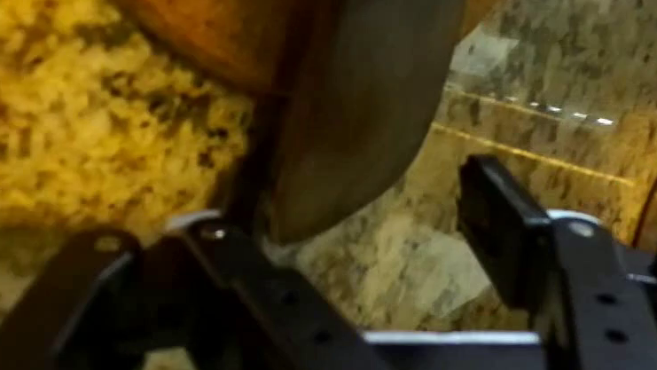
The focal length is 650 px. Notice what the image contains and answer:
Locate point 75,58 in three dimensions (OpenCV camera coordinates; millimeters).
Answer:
(-52, -26, 127)

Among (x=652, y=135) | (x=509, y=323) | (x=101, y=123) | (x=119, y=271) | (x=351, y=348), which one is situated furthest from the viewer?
(x=652, y=135)

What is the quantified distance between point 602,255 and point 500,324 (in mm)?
167

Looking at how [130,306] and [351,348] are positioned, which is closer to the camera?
[351,348]

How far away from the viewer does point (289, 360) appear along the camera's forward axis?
83 millimetres

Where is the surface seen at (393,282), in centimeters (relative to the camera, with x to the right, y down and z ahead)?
(2.1, 3.3, 22.7)

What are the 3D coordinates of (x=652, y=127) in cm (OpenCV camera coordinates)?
(15.7, -2.9, 34.1)

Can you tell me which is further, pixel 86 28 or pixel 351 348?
pixel 86 28

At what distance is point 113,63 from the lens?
5.21 inches

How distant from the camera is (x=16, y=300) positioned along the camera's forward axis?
0.316 ft

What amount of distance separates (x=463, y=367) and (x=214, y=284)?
3.8cm

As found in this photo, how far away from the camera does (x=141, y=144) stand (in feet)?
0.471

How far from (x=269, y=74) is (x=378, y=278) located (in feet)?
0.299

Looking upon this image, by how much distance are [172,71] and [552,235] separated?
0.288ft

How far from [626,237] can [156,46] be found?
11.60 inches

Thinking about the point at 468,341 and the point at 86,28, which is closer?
the point at 468,341

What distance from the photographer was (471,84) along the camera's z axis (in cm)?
22.5

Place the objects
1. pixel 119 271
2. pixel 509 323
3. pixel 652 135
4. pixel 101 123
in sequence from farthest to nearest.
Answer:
pixel 652 135 → pixel 509 323 → pixel 101 123 → pixel 119 271

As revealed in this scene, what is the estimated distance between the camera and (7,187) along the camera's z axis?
12.5cm

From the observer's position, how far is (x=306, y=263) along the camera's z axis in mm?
194

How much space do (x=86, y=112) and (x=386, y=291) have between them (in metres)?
0.127

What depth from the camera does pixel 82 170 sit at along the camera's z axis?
0.135 meters

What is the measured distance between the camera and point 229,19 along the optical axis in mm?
141
